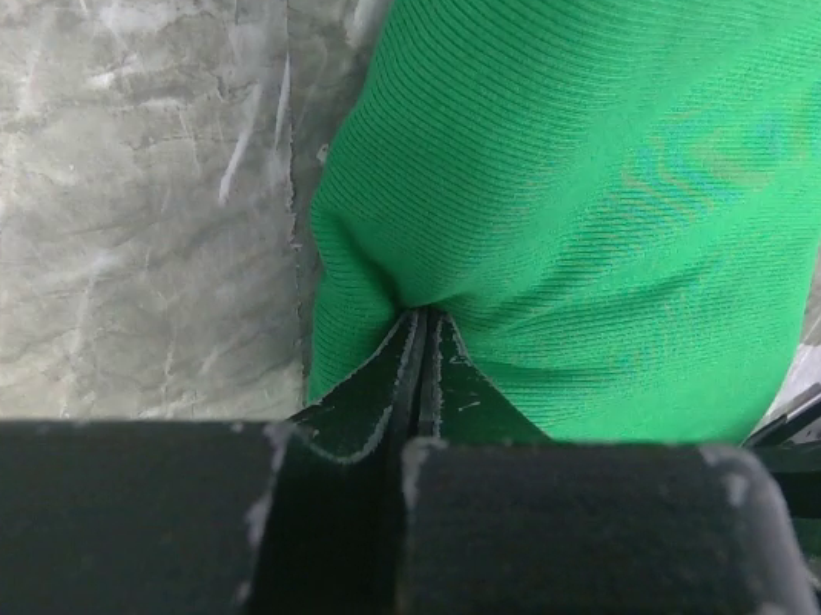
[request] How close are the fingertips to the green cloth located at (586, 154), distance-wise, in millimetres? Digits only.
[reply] 55
